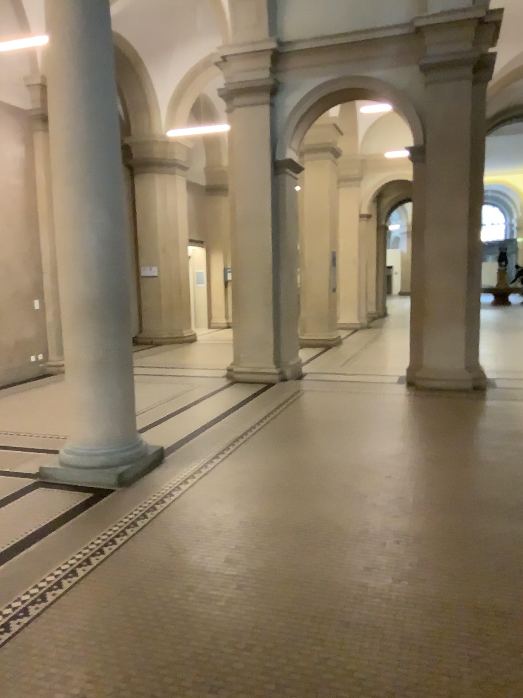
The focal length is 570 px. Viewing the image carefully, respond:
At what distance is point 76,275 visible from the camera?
4.37m

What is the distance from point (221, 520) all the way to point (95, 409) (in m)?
1.48

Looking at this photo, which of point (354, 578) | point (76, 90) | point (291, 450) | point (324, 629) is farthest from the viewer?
point (291, 450)

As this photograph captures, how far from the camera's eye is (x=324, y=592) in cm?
280

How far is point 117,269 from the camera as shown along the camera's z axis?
4383 mm

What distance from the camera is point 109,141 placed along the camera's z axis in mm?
4285

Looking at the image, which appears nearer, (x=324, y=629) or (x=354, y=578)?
(x=324, y=629)

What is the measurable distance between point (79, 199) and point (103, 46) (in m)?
1.11

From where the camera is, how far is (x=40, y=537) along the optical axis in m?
3.43

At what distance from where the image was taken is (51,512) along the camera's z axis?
3791 millimetres

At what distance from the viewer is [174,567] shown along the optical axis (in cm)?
306

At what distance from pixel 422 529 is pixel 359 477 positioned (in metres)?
0.90

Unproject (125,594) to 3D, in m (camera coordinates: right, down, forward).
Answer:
(-0.66, 1.24, 2.81)

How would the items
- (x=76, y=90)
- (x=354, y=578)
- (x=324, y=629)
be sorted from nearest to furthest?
(x=324, y=629) → (x=354, y=578) → (x=76, y=90)

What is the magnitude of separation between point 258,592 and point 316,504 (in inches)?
43.3

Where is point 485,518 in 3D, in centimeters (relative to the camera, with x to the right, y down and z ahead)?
(140, 110, 357)

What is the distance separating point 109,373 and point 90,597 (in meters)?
1.96

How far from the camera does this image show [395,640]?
243 centimetres

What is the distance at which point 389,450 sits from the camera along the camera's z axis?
4895mm

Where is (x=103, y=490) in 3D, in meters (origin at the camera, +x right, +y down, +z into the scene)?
(-1.15, 1.09, 4.18)

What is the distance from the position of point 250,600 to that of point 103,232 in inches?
112

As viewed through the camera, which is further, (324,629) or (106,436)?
(106,436)
